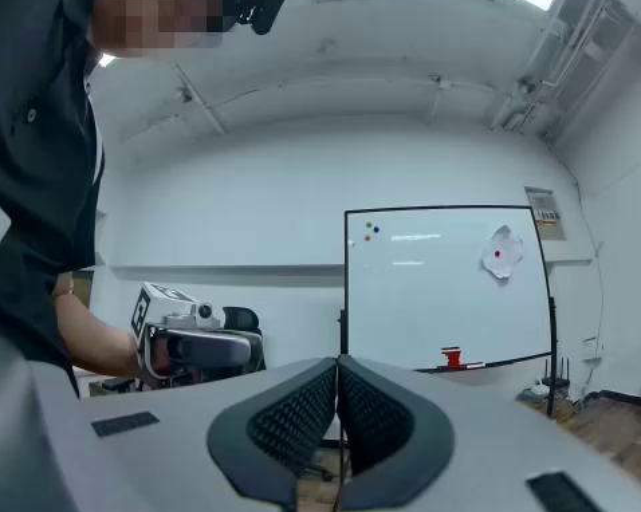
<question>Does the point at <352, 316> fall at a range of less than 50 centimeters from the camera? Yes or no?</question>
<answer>no</answer>
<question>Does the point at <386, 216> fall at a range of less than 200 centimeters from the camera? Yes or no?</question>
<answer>yes</answer>
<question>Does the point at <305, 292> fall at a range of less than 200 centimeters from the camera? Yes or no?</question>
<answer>yes</answer>
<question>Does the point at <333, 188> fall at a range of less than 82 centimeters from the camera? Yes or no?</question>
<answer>no</answer>
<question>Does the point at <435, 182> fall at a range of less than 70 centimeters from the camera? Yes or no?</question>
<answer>no</answer>
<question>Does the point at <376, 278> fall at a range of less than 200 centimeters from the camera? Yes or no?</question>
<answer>yes</answer>
